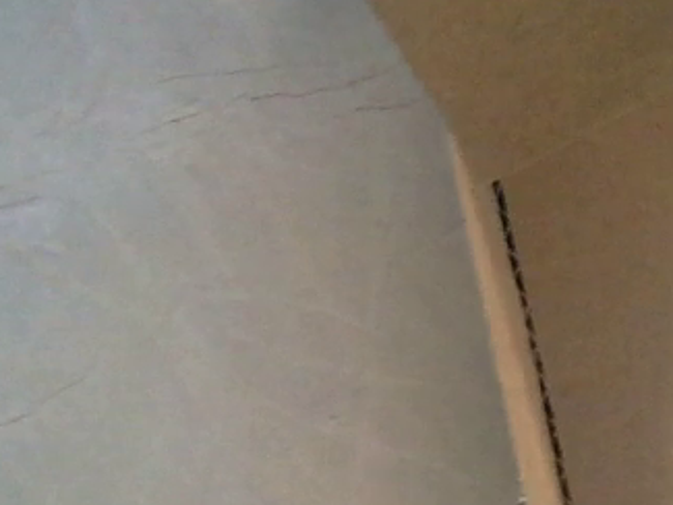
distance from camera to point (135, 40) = 5.3 inches
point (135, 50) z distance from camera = 5.3 inches
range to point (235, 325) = 5.0 inches
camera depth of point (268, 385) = 5.0 inches
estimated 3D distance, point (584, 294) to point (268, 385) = 2.5 inches
